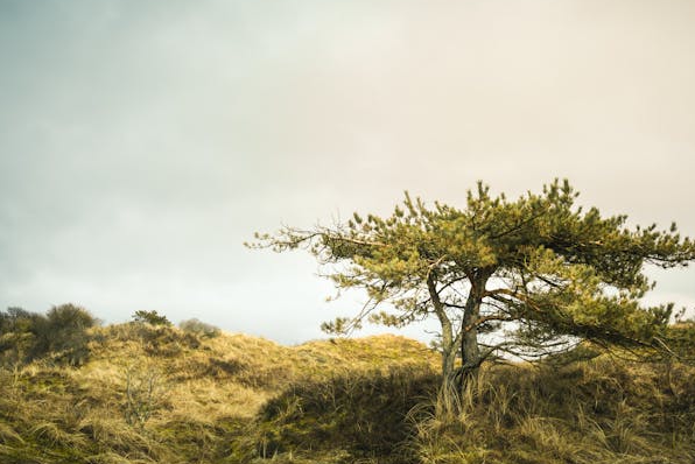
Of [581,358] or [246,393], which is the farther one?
[246,393]

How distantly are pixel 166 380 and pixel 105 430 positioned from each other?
9.23 meters

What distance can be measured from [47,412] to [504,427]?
8368mm

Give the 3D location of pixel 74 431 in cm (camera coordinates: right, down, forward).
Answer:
(-473, 347, 778)

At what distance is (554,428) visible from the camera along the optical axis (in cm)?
748

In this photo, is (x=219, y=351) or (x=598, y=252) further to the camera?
(x=219, y=351)

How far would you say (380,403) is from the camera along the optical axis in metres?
9.57

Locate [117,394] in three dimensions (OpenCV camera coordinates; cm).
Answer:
(-684, 485, 1331)

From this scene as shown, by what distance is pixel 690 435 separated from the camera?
23.4ft

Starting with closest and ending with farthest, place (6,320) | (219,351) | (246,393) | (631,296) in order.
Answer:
1. (631,296)
2. (246,393)
3. (219,351)
4. (6,320)

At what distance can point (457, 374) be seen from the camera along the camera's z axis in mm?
8794

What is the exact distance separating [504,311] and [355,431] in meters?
3.86

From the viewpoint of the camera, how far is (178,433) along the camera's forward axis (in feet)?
34.8

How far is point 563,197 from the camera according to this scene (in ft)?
26.0

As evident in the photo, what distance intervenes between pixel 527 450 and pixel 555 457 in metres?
0.41

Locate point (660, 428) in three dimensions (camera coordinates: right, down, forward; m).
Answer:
(5.59, 3.50, 7.64)

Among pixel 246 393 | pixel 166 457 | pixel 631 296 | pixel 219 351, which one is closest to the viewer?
pixel 631 296

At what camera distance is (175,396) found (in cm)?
1394

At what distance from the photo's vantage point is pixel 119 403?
1188 centimetres

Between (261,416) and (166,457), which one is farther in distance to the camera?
(261,416)

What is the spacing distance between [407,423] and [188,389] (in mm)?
10079

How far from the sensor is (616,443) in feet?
23.2

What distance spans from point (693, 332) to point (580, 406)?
96.8 inches
